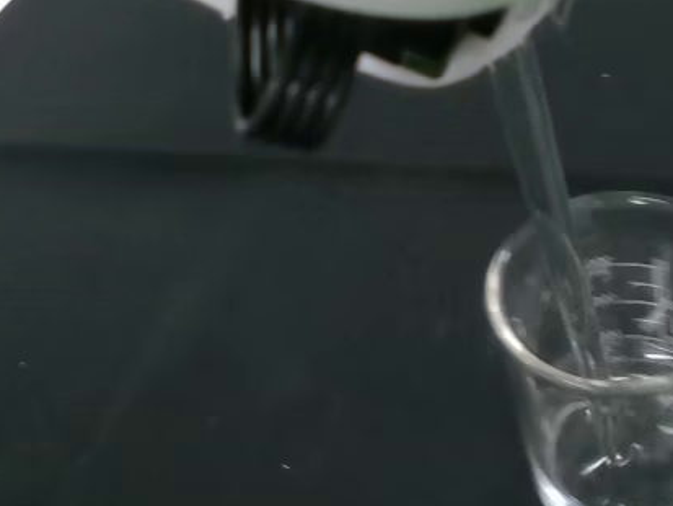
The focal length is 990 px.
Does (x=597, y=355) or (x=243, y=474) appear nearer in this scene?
(x=597, y=355)

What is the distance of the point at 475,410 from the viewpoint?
1.154ft

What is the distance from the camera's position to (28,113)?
557mm

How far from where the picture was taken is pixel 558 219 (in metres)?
0.278

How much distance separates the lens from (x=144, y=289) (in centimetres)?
43.6

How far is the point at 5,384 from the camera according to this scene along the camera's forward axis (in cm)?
41.8

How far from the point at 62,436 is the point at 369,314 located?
0.125 meters

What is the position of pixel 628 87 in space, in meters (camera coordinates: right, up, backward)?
(0.134, 0.076, -0.450)

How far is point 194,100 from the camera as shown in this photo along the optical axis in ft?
1.730

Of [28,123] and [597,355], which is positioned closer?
[597,355]

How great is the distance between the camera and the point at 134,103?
538 millimetres

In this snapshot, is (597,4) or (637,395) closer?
(637,395)

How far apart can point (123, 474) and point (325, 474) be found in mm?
77

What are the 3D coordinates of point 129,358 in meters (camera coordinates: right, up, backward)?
(-0.083, -0.042, -0.411)

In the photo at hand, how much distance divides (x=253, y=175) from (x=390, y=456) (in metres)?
0.175

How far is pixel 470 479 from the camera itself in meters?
0.334

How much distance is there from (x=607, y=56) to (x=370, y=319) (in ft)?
0.604
